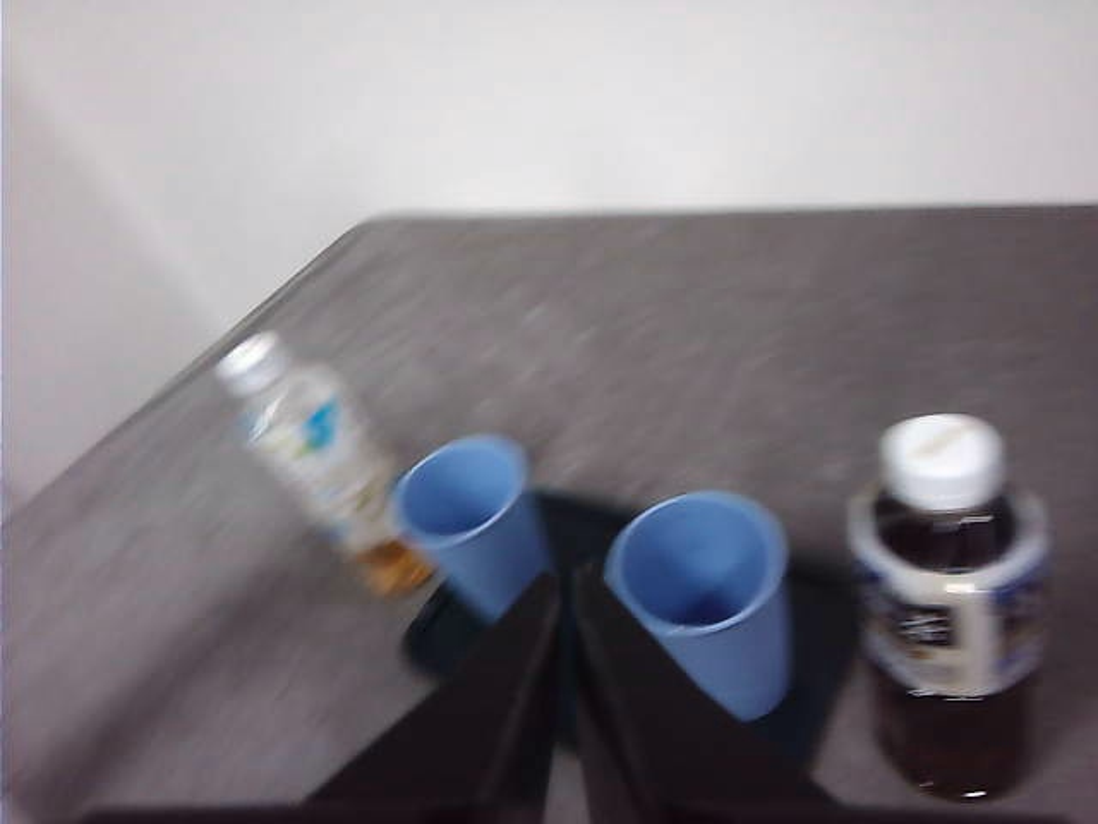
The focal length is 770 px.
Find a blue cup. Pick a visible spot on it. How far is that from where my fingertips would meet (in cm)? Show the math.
Where the fingertips would meet: pixel (568, 595), depth ≈ 12.3 cm
Blue cup: pixel (695, 567), depth ≈ 40.7 cm
Forward = object depth - fingertip depth = 40.7 - 12.3 = 28.4 cm
Right of the fingertips ≈ 6.9 cm
Down from the fingertips ≈ 5.3 cm
Distance = √(forward² + right² + down²) = √(28.4² + 6.9² + 5.3²) = 29.7 cm
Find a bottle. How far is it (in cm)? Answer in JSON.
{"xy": [947, 541], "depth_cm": 25.7}
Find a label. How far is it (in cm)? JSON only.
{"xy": [963, 634], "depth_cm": 26.8}
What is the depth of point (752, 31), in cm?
63.7
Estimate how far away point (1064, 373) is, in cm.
49.8
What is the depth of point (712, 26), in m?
0.65
